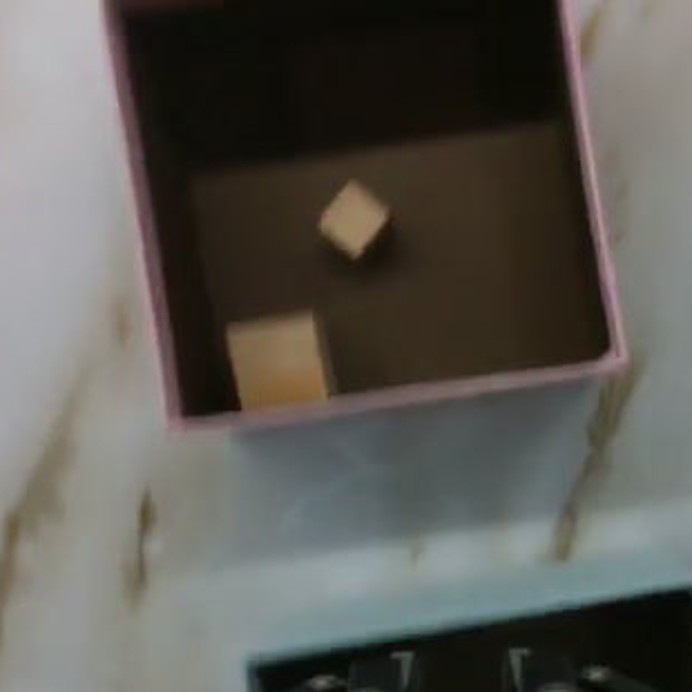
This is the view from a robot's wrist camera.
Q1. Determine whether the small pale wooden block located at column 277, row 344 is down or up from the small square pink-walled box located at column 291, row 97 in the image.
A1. Down.

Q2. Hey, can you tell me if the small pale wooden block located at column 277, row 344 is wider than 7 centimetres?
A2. No.

